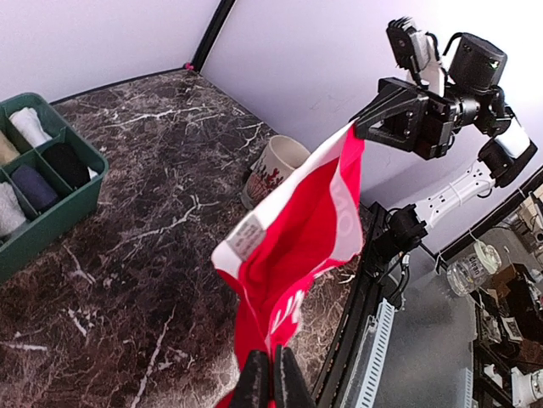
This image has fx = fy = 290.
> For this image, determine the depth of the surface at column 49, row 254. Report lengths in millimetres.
Around 315 mm
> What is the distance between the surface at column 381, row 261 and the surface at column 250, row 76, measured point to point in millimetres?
Around 647 mm
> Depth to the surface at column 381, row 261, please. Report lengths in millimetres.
Around 648 mm
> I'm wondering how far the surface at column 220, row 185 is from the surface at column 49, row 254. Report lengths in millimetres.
Around 336 mm
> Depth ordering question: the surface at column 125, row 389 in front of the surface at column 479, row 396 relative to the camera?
Yes
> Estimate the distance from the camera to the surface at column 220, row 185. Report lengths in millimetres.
Around 562 mm
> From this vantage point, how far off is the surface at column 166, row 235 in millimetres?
Around 434 mm
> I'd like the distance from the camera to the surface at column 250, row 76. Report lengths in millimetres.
Around 841 mm
